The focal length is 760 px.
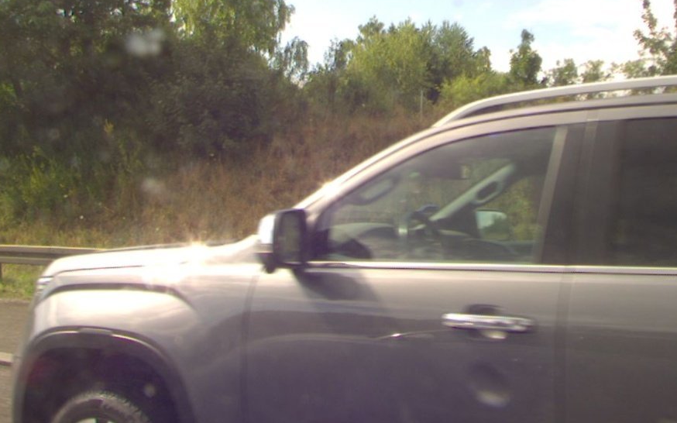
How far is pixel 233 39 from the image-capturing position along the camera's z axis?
19.0m

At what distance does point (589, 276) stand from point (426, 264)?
603mm

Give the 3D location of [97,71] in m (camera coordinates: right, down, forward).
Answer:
(-7.10, -3.96, 22.22)

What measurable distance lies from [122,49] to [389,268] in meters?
20.7

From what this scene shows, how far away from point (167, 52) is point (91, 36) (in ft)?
12.6

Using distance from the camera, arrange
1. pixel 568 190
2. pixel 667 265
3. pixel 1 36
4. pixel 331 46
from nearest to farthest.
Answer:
pixel 667 265
pixel 568 190
pixel 1 36
pixel 331 46

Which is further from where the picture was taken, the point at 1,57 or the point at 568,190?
the point at 1,57

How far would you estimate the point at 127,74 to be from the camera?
69.8 ft

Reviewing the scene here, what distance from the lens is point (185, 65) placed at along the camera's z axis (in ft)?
61.2

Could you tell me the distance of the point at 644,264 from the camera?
2101 mm

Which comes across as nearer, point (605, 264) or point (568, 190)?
point (605, 264)

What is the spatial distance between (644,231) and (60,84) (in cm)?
1996

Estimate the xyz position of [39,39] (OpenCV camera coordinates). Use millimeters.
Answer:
(-8012, -4428, 20235)

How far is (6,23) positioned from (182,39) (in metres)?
5.40

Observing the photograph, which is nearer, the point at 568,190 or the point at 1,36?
the point at 568,190

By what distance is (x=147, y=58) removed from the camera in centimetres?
2214

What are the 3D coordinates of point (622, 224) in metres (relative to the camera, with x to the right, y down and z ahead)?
(0.78, 0.03, 2.11)

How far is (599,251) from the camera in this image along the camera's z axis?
213cm

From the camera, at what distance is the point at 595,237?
213 cm

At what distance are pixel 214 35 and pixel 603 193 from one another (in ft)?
59.1

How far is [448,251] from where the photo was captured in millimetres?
2715

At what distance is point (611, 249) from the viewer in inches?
83.2

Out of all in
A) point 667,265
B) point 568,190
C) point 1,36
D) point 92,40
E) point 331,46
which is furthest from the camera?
point 92,40
